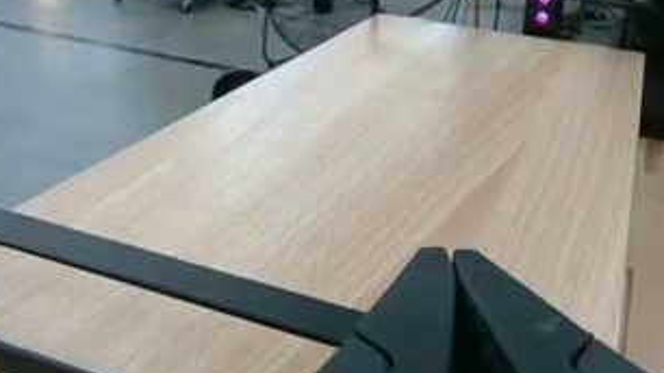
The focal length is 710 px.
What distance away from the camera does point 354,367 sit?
0.231 feet

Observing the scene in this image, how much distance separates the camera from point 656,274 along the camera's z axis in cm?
48.6

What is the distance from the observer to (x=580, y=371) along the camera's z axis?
6.7 centimetres

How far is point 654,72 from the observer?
67.6cm
